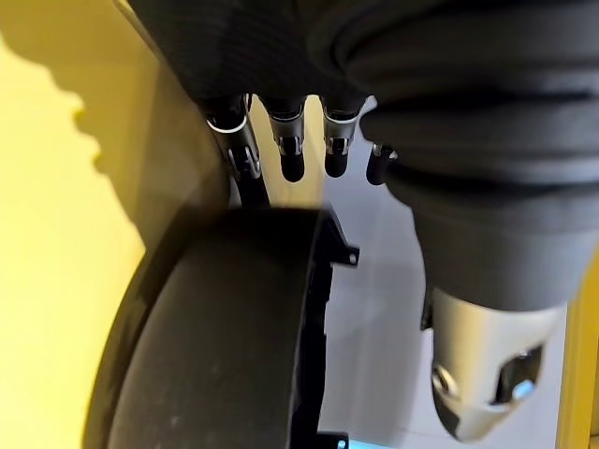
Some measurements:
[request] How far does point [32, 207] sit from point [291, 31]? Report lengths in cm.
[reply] 7.1 centimetres
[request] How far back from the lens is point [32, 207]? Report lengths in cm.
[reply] 6.7 centimetres
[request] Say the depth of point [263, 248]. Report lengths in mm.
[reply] 113 millimetres
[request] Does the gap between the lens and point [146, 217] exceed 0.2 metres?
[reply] no
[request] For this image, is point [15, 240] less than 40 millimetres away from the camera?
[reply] no
